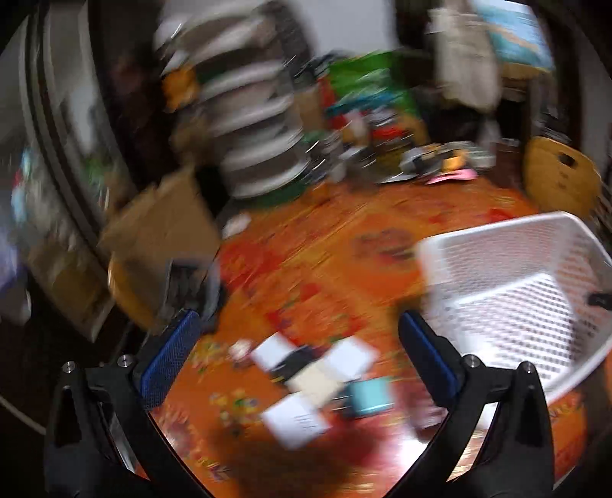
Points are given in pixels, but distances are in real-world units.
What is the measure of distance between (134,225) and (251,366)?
0.918 feet

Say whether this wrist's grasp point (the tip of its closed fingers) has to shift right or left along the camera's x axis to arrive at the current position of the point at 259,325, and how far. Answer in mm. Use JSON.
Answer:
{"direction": "left", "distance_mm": 59}

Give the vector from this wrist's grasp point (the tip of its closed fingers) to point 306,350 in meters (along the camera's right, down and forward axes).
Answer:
(0.010, 0.098, 0.134)

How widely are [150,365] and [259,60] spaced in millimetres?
656

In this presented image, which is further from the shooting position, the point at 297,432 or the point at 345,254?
the point at 345,254

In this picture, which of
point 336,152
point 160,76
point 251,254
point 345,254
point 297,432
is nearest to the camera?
point 297,432

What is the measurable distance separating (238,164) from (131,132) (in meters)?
0.639

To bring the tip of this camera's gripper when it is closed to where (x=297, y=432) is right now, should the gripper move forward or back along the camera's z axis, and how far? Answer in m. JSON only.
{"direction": "forward", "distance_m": 0.048}

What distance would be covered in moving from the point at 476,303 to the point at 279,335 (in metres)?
0.285

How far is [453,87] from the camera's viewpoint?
593 mm

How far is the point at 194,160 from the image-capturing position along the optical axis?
104.0cm

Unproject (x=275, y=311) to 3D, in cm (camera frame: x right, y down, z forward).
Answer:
(-3.7, 11.0, 35.7)

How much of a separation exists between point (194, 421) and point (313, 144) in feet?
2.274

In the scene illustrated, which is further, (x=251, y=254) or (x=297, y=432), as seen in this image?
(x=251, y=254)

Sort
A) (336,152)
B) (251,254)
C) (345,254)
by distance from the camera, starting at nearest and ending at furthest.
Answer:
(345,254) < (251,254) < (336,152)

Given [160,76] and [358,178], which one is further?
[160,76]

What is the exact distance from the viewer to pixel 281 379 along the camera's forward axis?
24.0cm

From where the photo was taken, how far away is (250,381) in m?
0.269

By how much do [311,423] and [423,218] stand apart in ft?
1.390

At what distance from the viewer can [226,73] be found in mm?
450

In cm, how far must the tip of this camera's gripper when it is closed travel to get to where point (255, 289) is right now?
29.1

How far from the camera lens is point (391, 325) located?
285 millimetres

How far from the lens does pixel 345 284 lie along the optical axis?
365 mm

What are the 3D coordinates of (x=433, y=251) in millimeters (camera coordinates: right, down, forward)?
(131, 10, 203)

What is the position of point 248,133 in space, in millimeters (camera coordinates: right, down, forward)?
(-129, -278, 556)

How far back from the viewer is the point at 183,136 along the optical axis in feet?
3.141

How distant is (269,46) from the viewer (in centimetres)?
47.9
